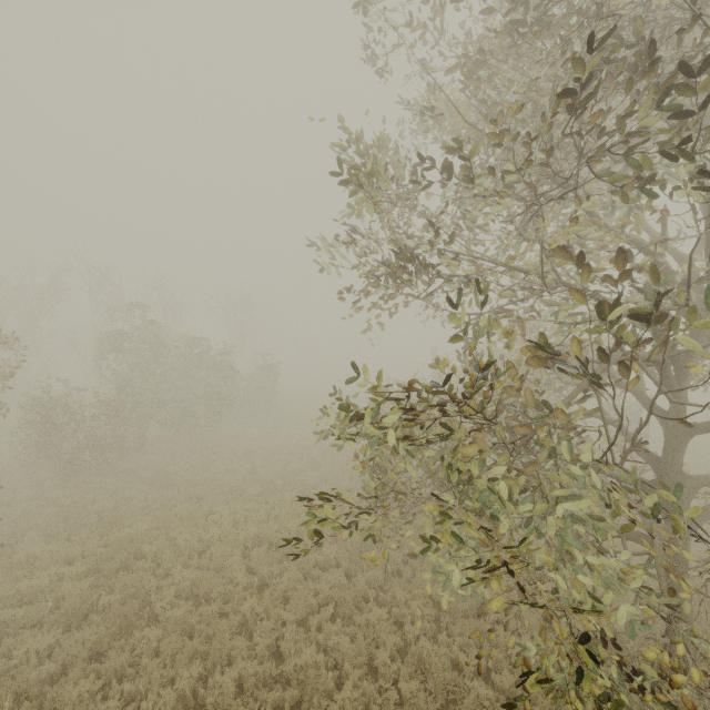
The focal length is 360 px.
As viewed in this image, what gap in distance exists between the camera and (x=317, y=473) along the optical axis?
16234 millimetres

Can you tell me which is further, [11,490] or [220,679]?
[11,490]

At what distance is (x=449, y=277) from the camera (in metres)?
4.75

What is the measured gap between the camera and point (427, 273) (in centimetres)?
459

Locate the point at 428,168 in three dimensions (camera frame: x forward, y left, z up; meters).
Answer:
(3.98, -0.83, 2.10)

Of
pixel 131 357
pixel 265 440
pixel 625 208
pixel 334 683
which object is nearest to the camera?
pixel 625 208

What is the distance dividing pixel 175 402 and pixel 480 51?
20.6 m

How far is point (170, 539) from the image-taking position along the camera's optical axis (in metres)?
11.6

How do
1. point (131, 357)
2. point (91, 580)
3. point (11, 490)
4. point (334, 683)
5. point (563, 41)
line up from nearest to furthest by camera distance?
point (563, 41), point (334, 683), point (91, 580), point (11, 490), point (131, 357)

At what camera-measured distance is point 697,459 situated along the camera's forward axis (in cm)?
1858

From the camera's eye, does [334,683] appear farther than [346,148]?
Yes

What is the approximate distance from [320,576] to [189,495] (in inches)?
269

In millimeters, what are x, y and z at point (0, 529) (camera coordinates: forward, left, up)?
(11312, 11295, -5568)

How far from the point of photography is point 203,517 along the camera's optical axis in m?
13.0

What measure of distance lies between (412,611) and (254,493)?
7.79 meters

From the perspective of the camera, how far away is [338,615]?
880cm

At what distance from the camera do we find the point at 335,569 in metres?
10.1

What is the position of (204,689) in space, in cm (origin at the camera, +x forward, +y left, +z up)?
(696, 295, -656)

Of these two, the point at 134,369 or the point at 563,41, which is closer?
the point at 563,41

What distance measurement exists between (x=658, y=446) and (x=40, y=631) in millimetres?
29405

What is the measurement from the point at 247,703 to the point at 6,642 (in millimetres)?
5524

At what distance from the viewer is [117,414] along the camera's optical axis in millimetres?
16391
